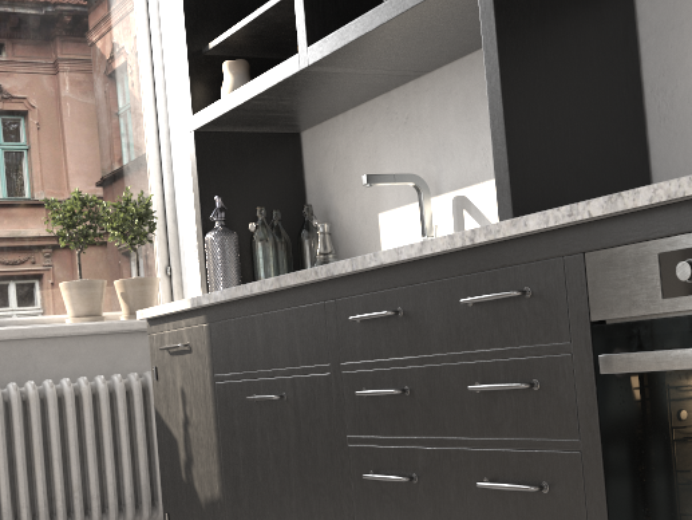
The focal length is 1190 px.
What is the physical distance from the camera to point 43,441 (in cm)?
421

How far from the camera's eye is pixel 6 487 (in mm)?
3943

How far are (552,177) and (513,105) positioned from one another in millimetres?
177

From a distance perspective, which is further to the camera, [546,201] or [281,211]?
[281,211]

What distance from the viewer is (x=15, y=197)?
4.51 meters

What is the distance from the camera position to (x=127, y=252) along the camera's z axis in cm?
472

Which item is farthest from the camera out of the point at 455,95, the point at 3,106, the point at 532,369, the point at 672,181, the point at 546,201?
the point at 3,106

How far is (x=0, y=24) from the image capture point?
4571 millimetres

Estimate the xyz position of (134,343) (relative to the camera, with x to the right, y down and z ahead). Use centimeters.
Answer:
(-80, 31, 443)

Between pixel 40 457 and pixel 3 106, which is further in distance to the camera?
pixel 3 106

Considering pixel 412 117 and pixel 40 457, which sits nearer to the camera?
pixel 412 117

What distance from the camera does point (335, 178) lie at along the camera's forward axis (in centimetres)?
396

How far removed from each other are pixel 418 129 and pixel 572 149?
3.16 feet

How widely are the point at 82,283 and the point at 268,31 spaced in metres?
1.22

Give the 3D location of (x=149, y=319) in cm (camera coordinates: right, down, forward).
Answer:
(-64, 19, 380)

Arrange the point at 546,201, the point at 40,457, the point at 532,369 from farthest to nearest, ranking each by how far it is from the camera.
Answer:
1. the point at 40,457
2. the point at 546,201
3. the point at 532,369

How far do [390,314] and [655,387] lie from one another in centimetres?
74

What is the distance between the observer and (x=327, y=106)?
378 centimetres

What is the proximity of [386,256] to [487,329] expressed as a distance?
0.34 metres

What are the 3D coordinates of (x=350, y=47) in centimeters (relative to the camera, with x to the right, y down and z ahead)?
(1, -55, 311)

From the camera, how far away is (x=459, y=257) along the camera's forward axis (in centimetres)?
235

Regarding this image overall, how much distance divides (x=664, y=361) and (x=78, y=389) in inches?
108

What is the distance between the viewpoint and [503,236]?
2182mm
